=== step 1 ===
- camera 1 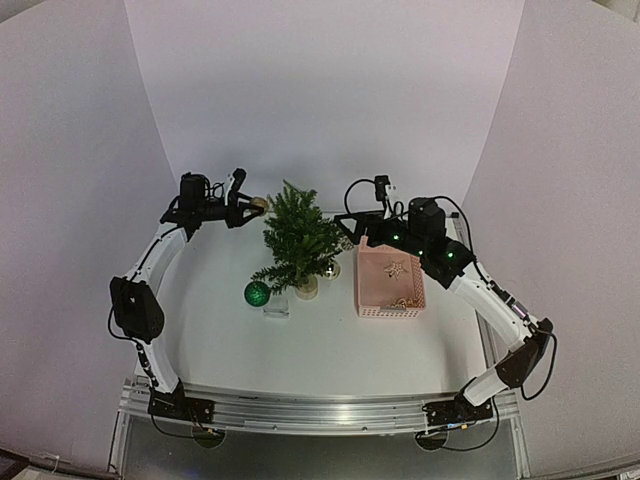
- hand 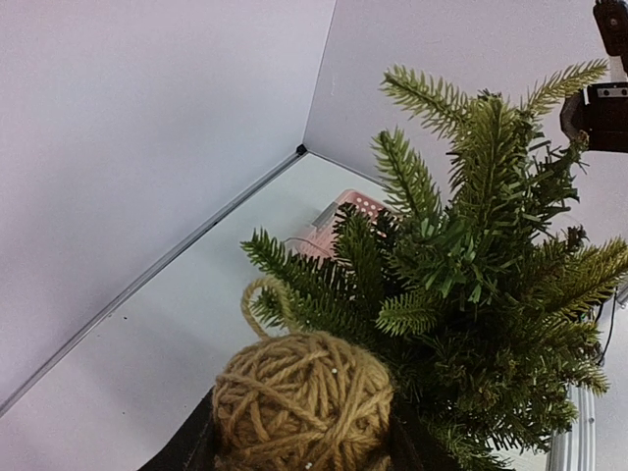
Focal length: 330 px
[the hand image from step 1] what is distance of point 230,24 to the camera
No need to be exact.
0.42 m
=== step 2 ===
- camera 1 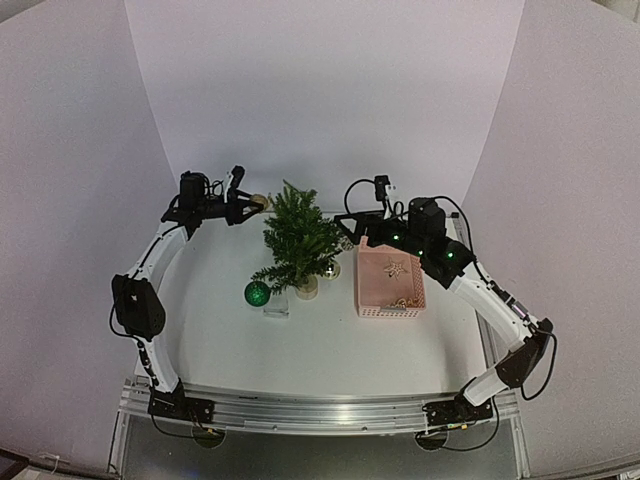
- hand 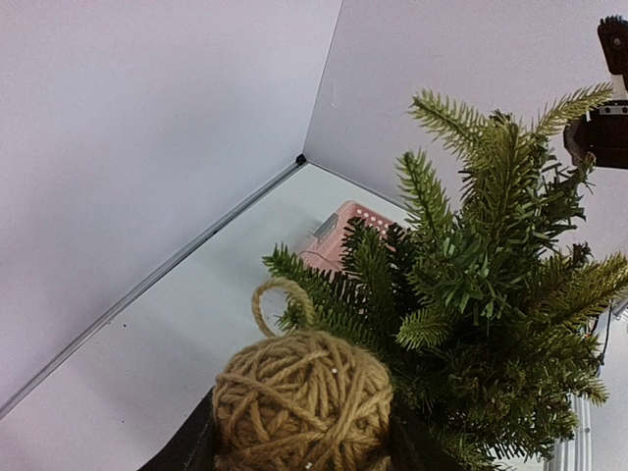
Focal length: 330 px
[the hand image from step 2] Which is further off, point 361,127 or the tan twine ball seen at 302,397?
Point 361,127
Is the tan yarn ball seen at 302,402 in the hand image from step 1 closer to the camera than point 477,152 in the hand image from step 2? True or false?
True
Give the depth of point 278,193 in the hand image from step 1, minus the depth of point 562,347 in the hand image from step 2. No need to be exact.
0.59 m
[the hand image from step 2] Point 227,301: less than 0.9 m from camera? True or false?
True
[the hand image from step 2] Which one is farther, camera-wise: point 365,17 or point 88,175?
Point 365,17
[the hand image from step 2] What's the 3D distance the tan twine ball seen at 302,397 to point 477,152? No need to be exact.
0.11 m
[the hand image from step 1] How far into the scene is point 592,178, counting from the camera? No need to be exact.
0.58 m
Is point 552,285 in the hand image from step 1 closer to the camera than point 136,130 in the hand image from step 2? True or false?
True
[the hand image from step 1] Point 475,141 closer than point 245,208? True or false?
True
